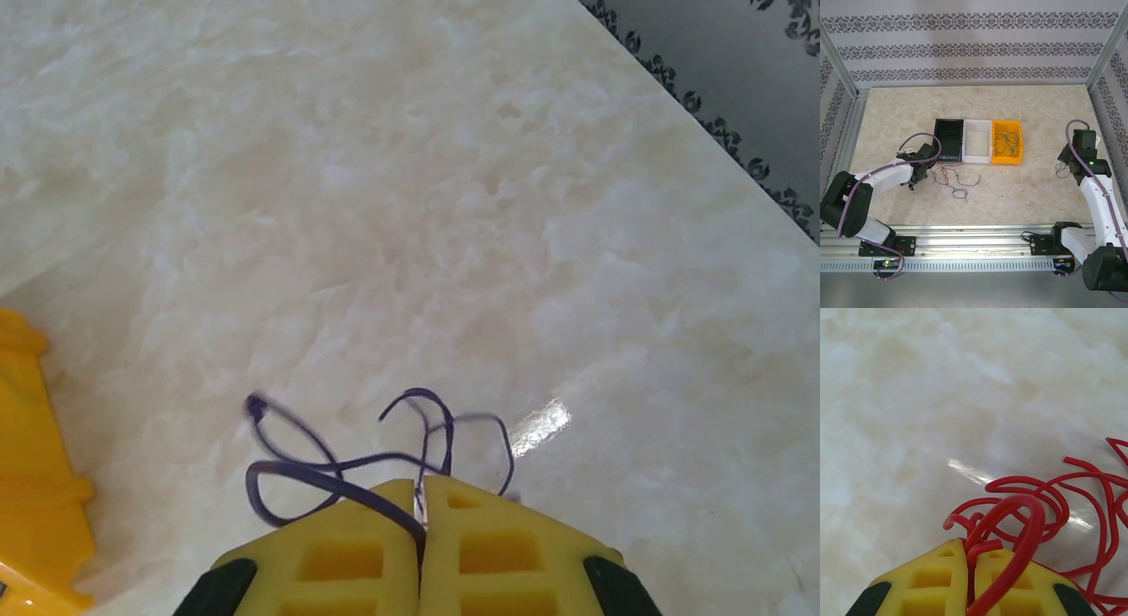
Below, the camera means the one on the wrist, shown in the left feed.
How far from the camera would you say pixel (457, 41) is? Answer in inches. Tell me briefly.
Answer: Somewhere near 12.3 in.
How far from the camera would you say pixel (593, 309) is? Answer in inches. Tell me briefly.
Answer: Somewhere near 10.2 in.
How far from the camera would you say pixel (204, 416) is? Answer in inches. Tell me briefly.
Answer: Somewhere near 10.5 in.
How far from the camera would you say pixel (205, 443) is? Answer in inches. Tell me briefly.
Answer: Somewhere near 10.3 in.
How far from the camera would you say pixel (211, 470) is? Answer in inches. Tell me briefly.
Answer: Somewhere near 10.2 in.
